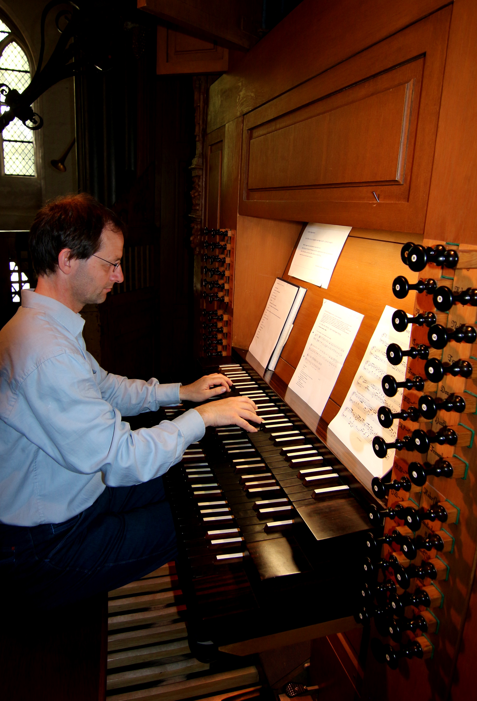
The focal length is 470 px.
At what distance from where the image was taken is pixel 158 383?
2230 mm

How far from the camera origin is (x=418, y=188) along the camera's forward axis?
1.09 metres

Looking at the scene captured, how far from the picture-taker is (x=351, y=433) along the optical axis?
58.5 inches

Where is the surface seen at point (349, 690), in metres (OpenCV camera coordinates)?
(0.38, 1.16, 1.60)

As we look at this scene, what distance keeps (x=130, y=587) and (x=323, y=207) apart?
6.09ft

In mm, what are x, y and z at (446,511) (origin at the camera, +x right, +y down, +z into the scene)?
(446, 345, 1006)

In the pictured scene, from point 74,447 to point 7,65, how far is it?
6601 millimetres

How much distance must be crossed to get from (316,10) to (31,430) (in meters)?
1.67

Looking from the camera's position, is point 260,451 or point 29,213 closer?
point 260,451

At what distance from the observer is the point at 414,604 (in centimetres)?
108

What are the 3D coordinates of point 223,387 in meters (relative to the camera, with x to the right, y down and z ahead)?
(-0.06, 0.15, 1.89)

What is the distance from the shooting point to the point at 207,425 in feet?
5.35

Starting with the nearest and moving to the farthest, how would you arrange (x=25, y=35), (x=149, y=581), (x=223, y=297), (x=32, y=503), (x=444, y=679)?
1. (x=444, y=679)
2. (x=32, y=503)
3. (x=149, y=581)
4. (x=223, y=297)
5. (x=25, y=35)

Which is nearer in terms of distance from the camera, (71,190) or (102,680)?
(102,680)

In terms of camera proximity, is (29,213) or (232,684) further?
(29,213)

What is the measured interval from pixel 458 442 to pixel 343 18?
1.27m

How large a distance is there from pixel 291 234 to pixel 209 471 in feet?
4.35

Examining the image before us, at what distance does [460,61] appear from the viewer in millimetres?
940

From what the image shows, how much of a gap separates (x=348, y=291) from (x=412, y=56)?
824 millimetres

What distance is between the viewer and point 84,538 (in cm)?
150

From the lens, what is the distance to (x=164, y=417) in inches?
85.0

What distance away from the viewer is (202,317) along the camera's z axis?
3.22 metres

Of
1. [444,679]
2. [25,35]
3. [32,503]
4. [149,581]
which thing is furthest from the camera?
[25,35]
